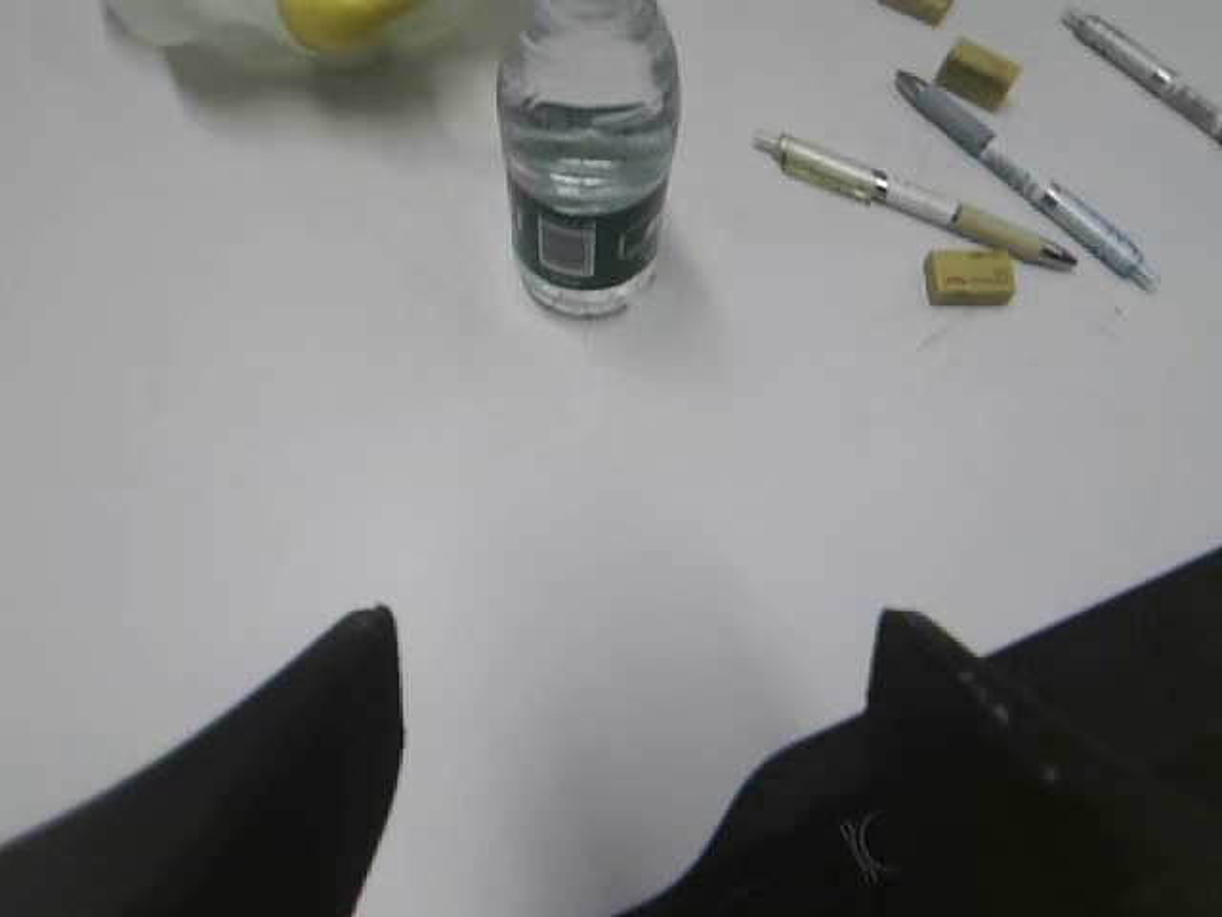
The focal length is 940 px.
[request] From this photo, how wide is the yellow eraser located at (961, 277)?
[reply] Roughly 2.2 cm
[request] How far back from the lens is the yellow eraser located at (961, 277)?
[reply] Roughly 38.9 cm
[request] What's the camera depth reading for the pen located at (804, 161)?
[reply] Roughly 41.5 cm
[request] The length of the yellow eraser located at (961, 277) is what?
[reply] Roughly 3.5 cm
